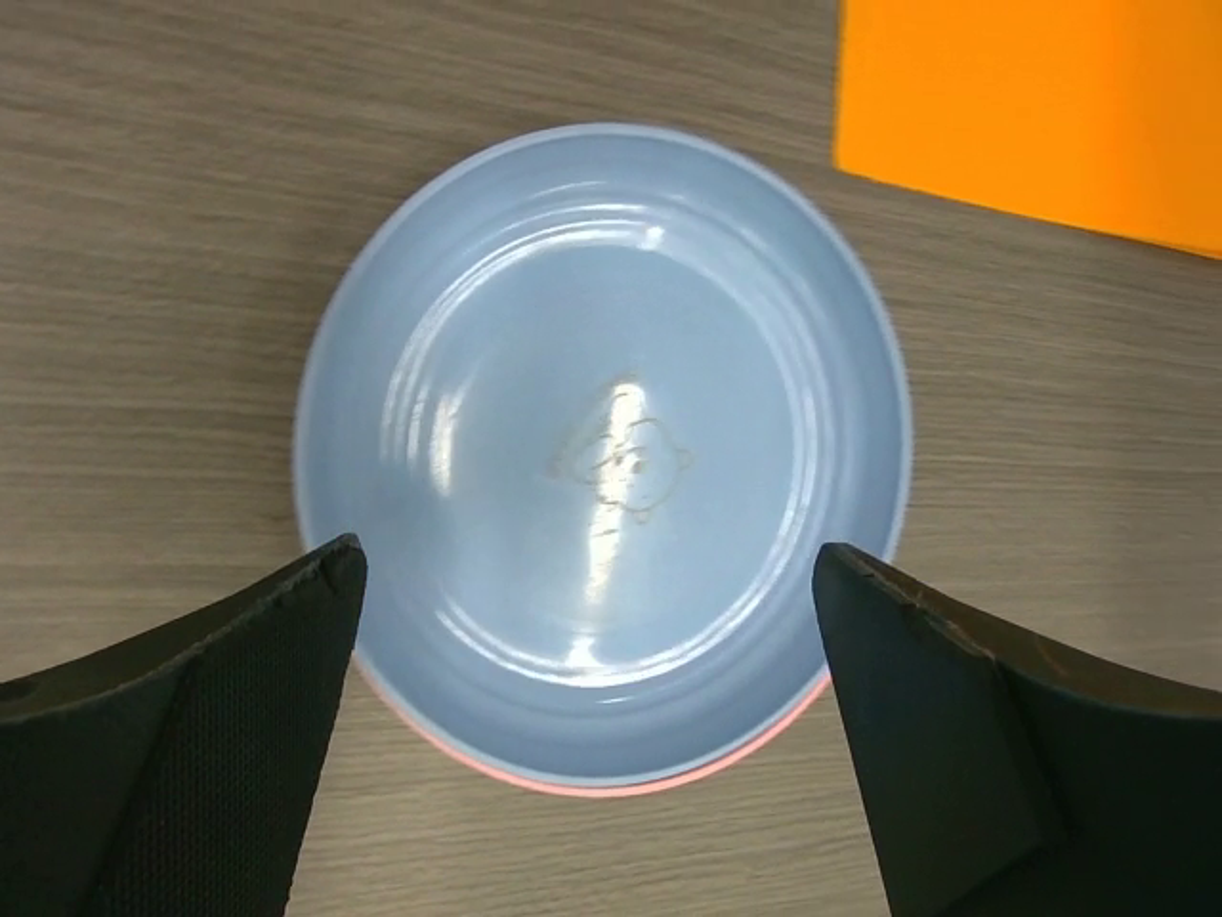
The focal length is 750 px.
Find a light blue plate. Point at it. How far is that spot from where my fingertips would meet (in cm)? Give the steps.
Where the fingertips would meet: pixel (595, 554), depth ≈ 14.9 cm
Light blue plate: pixel (604, 392), depth ≈ 25.1 cm
Forward = object depth - fingertip depth = 25.1 - 14.9 = 10.2 cm
Right of the fingertips ≈ 0.0 cm
Down from the fingertips ≈ -4.2 cm
Straight-line distance = sqrt(forward^2 + right^2 + down^2) = sqrt(10.2^2 + 0.0^2 + (-4.2)^2) = 11.0 cm
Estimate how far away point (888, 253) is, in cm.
30.1
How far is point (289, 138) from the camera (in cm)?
22.7
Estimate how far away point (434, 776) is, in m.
0.243
